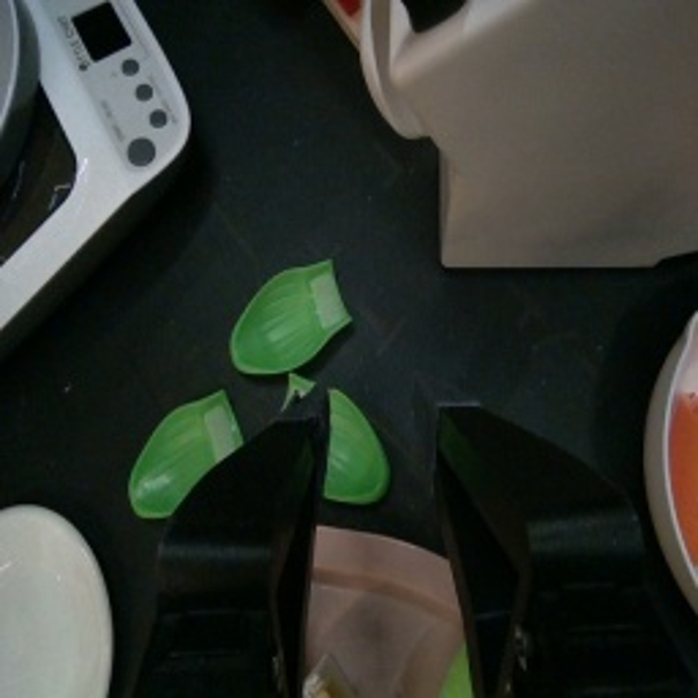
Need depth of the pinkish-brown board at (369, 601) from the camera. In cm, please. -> About 18.0 cm
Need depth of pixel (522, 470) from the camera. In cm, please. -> About 8.5 cm
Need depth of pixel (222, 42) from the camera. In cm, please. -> About 26.0 cm
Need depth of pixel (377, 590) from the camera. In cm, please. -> About 18.0 cm
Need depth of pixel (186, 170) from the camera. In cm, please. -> About 24.5 cm
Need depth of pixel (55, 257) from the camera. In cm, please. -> About 19.4 cm
